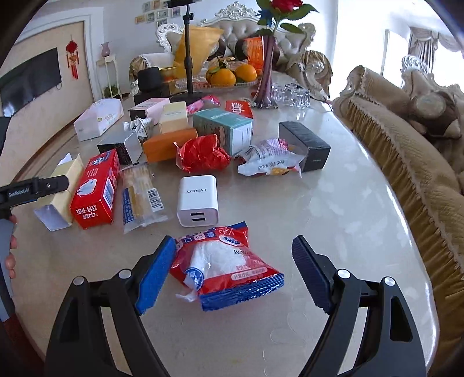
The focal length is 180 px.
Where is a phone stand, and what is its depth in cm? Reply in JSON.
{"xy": [188, 58], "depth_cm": 35.9}
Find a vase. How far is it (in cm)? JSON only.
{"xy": [265, 78], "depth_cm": 36.0}
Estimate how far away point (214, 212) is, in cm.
14.9
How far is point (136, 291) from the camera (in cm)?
6.0
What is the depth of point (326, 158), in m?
0.213
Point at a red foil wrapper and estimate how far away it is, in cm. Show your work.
Location: (203, 155)
Opposite edges: (176, 159), (225, 150)
Span in the image = √((225 − 176)² + (159 − 150)²) = 50 px
True span ≈ 5.4 cm
Depth = focal length × true span / span in the image = 180 × 5.4 / 50 = 19.4 cm
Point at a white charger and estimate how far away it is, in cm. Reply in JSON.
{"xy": [197, 200], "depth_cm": 15.0}
